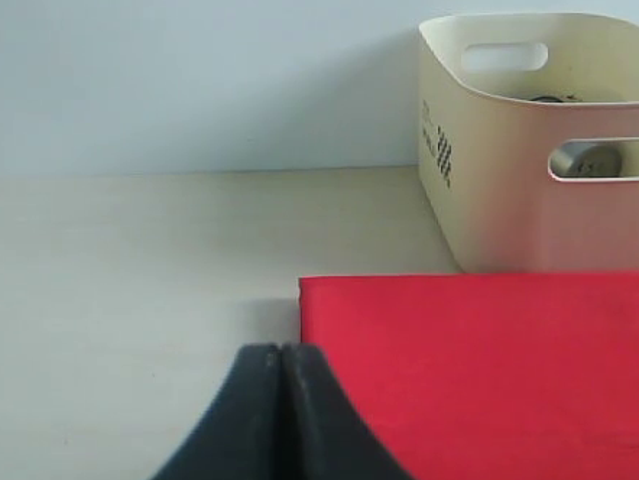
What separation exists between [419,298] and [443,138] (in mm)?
127

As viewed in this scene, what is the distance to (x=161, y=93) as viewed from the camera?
0.600m

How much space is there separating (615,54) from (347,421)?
0.547m

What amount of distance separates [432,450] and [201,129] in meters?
0.376

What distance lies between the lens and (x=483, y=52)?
2.027 feet

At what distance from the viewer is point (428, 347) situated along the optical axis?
0.391m

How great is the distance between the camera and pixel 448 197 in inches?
18.95

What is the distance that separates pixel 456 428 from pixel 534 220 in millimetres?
139

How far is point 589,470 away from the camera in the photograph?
0.327 m

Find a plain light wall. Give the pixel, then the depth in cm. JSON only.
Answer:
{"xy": [109, 22], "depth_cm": 56.6}

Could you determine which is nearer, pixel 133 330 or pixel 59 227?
pixel 133 330

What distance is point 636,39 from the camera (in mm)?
532

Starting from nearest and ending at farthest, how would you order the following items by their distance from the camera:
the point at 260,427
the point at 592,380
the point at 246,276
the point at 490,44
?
the point at 260,427
the point at 592,380
the point at 246,276
the point at 490,44

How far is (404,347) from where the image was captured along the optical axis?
0.391 metres

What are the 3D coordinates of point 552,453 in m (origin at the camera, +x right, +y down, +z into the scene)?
(0.105, 0.096, 0.335)

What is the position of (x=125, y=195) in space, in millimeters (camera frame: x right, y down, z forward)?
(-166, -38, 599)

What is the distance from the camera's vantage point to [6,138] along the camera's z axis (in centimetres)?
61.3

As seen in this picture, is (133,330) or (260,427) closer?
(260,427)
